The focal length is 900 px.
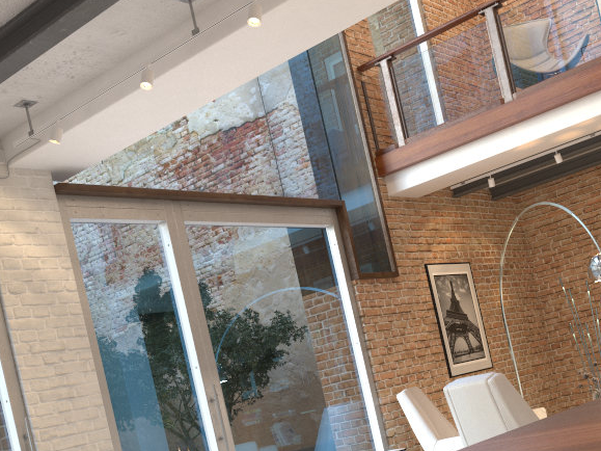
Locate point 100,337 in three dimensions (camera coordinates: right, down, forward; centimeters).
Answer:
(-132, 74, 602)

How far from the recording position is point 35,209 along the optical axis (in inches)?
230

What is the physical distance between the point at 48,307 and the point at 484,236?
5.94 m

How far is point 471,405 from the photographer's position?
5.14 metres

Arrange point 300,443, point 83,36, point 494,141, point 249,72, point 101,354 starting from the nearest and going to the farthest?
point 83,36, point 249,72, point 101,354, point 300,443, point 494,141

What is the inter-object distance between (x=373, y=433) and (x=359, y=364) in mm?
638

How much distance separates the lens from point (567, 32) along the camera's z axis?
25.9 ft

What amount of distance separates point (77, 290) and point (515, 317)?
19.8ft

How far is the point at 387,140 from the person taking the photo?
29.6 feet

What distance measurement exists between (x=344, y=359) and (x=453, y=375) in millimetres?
1610

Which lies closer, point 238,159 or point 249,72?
point 249,72

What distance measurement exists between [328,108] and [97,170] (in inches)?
95.5

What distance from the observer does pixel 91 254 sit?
6.19m

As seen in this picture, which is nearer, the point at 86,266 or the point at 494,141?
the point at 86,266

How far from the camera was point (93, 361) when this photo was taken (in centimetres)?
584

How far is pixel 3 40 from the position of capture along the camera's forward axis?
4.53 m

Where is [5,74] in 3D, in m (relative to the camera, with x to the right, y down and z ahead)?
(-1.40, -0.69, 4.61)

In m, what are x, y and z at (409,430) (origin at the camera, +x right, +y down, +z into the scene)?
(1.01, 1.88, 8.18)

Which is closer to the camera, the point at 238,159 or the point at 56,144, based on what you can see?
the point at 56,144

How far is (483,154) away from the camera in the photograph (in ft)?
27.5

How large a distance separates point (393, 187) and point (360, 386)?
2.08 m

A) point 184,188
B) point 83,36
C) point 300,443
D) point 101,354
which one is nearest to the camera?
point 83,36

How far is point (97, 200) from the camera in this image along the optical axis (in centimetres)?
629
